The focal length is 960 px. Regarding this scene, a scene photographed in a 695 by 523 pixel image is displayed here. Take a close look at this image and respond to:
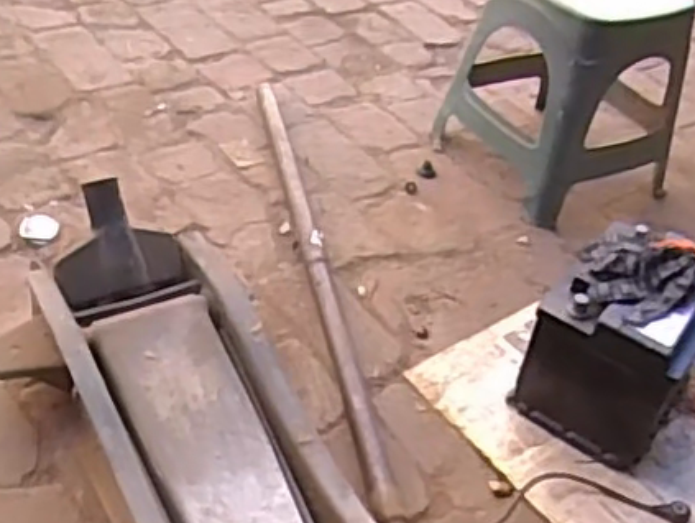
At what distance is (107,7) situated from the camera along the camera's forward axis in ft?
5.91

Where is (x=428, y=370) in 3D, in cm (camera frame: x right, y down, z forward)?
(9.9, 13.5, 120.4)

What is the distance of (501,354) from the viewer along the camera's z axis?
48.57 inches

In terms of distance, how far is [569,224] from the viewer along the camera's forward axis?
1441mm

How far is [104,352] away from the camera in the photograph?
0.98 metres

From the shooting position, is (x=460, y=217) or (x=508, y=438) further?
(x=460, y=217)

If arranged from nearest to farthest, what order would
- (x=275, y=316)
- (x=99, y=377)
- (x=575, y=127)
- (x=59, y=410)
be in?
(x=99, y=377) < (x=59, y=410) < (x=275, y=316) < (x=575, y=127)

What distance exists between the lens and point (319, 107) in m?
1.62

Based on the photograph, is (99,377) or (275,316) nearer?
(99,377)

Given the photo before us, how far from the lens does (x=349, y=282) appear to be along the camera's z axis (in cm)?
131.1

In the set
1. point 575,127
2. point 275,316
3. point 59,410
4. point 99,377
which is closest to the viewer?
point 99,377

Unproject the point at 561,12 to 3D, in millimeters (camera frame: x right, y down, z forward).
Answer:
(290, -338, 1314)

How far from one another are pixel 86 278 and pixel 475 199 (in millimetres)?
655

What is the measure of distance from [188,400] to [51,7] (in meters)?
1.07

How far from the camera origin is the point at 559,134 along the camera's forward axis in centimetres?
137.4

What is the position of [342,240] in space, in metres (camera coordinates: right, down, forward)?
(-0.007, -0.029, 1.370)

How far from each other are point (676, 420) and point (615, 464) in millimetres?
117

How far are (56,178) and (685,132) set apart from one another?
1053mm

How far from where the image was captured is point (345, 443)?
3.600ft

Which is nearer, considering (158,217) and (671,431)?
(671,431)

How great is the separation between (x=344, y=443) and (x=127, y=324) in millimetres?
281

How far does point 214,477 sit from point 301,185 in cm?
59.0

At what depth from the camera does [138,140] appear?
4.896ft
